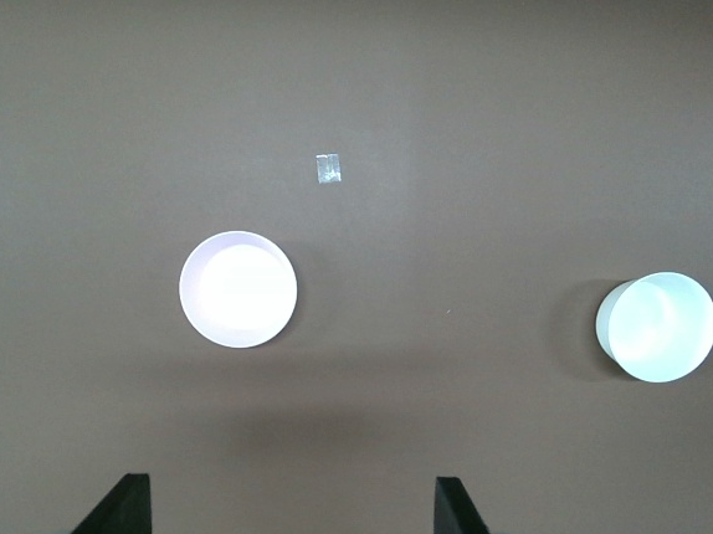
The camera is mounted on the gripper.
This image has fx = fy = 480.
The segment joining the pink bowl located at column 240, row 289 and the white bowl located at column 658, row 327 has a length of 47 cm.
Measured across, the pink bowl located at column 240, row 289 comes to 12 cm.
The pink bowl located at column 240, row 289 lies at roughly 53 cm from the camera.
